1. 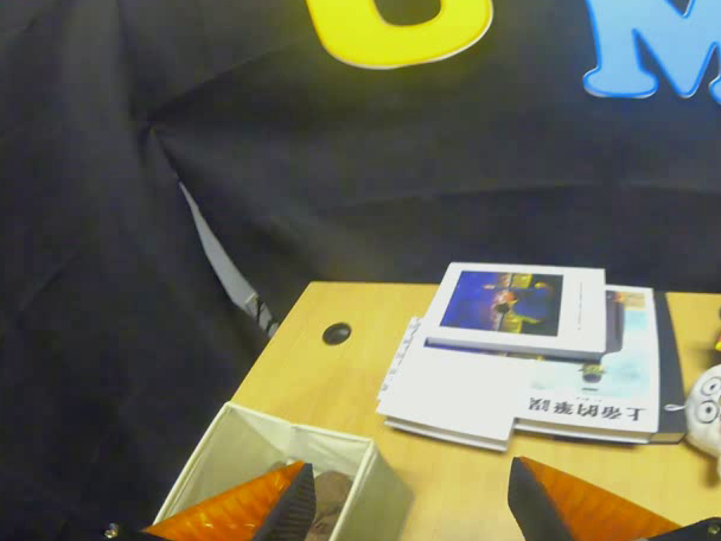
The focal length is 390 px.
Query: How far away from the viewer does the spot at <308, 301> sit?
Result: 81.5 cm
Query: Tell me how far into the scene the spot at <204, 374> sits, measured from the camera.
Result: 94.9 cm
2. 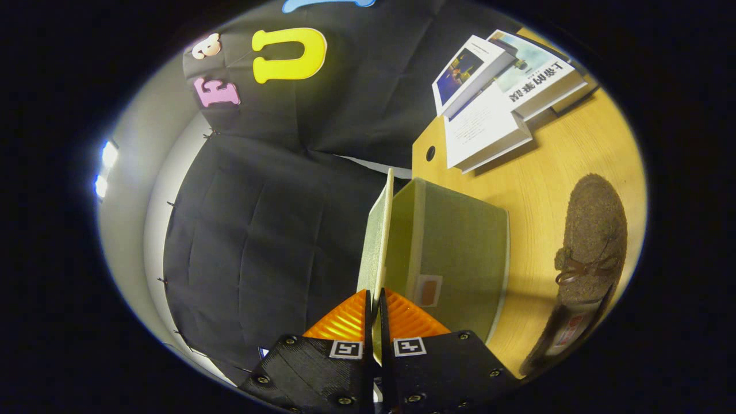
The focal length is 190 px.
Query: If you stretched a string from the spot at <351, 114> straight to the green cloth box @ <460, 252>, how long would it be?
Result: 72.8 cm
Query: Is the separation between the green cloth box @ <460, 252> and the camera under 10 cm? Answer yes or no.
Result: No
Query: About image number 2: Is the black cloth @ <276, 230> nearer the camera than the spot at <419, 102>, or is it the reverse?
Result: The spot at <419, 102>
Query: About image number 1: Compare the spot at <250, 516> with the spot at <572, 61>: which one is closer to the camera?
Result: The spot at <250, 516>
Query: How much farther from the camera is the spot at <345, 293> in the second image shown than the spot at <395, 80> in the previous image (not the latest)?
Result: 25.8 cm
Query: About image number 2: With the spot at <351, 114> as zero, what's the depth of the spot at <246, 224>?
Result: 12.2 cm
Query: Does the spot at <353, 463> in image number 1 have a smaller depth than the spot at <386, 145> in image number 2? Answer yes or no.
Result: Yes
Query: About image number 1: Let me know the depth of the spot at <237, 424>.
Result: 39.5 cm
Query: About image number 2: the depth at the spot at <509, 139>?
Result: 18.2 cm
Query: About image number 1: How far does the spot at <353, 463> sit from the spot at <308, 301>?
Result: 49.6 cm
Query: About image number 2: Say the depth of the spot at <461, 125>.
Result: 27.9 cm
